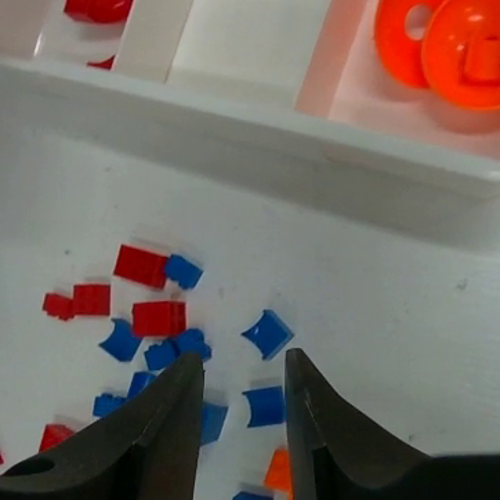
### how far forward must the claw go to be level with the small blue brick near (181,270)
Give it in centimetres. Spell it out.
nine centimetres

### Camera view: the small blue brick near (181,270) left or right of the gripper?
left

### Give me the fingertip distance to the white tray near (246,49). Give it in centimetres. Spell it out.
seventeen centimetres

